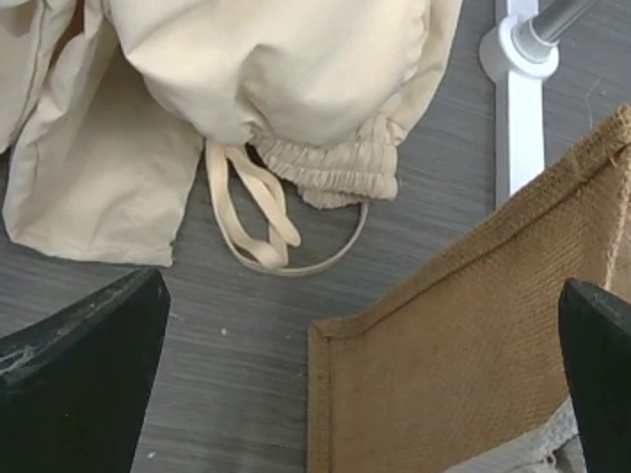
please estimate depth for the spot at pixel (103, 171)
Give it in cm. 39.3 cm.
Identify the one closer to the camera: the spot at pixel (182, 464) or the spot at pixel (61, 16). The spot at pixel (61, 16).
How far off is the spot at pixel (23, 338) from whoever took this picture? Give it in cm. 10.8 cm.
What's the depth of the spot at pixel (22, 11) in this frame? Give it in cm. 26.9 cm.
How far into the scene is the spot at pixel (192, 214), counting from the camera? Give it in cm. 40.8 cm.
